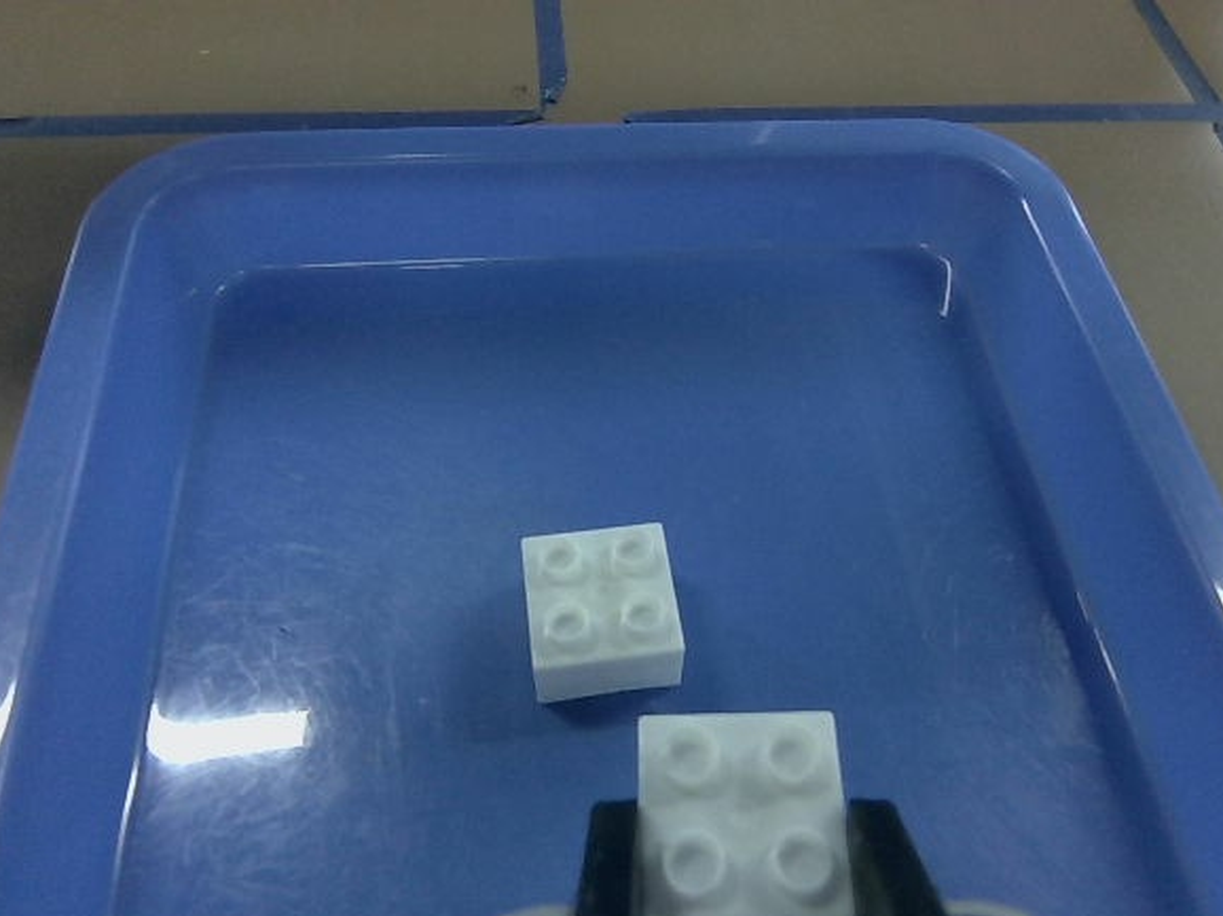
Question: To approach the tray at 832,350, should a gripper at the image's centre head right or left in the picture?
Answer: right

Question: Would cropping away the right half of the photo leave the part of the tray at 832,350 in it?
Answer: no

